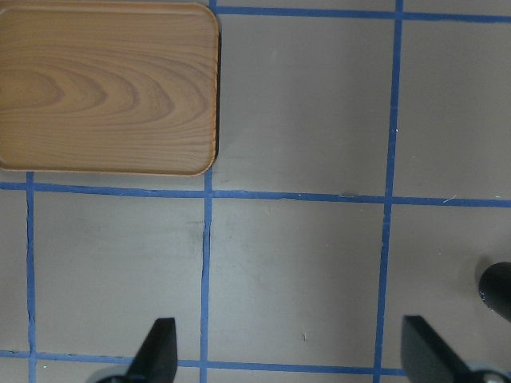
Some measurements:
Is the tray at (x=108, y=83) positioned to the left or right of the gripper in this frame?
[A] right
[B] left
B
To point directly at the tray, which way does the arm need to shift in the wrist camera view, upward or downward?
[A] down
[B] up
B
how far till the fingertips are even with the tray
[A] 716 millimetres
[B] 348 millimetres
B
